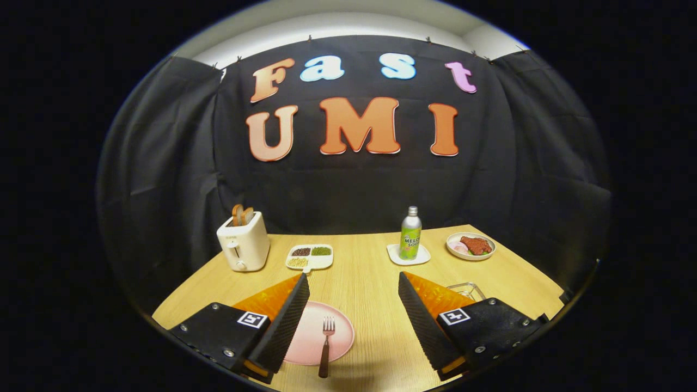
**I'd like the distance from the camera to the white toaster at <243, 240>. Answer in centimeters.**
43.6 cm.

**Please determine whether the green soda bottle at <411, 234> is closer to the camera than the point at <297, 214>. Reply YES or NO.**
YES.

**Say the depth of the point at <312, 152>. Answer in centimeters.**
77.0 cm.

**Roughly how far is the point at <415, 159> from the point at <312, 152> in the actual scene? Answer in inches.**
18.5 in.

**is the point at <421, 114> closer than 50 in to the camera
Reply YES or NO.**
YES.

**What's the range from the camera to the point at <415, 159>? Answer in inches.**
29.7 in.

